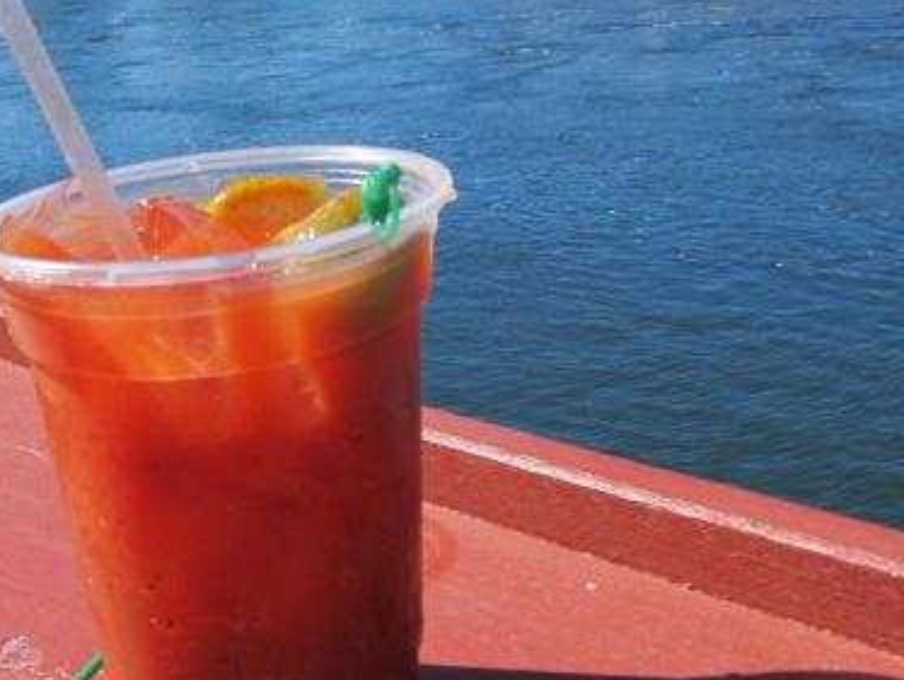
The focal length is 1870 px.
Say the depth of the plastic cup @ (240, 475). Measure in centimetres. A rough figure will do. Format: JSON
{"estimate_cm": 36}
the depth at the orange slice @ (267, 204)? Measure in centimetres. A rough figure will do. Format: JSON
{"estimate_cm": 40}
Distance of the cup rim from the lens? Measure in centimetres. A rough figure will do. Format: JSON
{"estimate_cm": 34}
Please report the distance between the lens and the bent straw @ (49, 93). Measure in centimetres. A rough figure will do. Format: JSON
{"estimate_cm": 37}
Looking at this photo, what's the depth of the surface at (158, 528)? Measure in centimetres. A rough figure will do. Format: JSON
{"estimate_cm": 37}
